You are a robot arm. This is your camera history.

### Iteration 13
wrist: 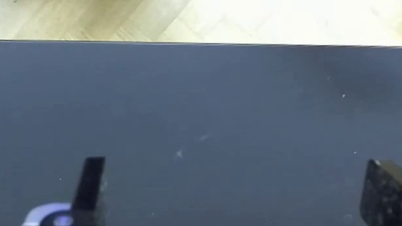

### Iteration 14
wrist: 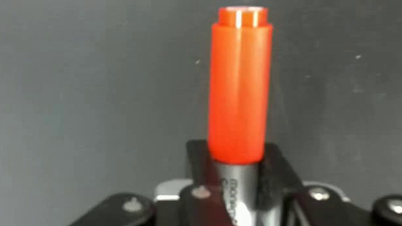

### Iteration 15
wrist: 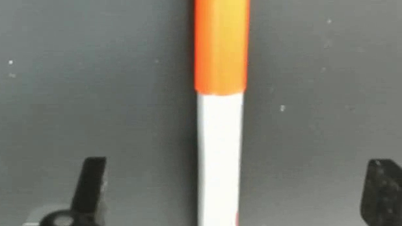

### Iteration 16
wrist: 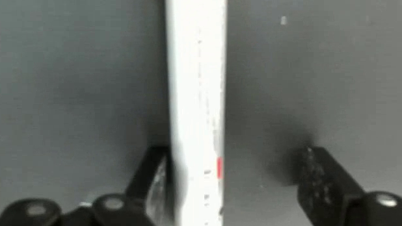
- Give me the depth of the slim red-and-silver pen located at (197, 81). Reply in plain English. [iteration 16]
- The camera is separated from the slim red-and-silver pen located at (197, 81) by 14.0 cm.
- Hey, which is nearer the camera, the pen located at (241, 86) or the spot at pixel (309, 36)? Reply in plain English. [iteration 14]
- Weighing the pen located at (241, 86) against the spot at pixel (309, 36) for camera distance, the nearer is the pen located at (241, 86).
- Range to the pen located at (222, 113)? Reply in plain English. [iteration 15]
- From the lens, the pen located at (222, 113) is about 17.8 cm away.
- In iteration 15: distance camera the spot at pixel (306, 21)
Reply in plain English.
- The distance between the lens and the spot at pixel (306, 21) is 18.8 cm.
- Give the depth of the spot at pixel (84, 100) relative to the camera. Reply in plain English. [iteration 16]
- From the lens, the spot at pixel (84, 100) is about 15.0 cm away.
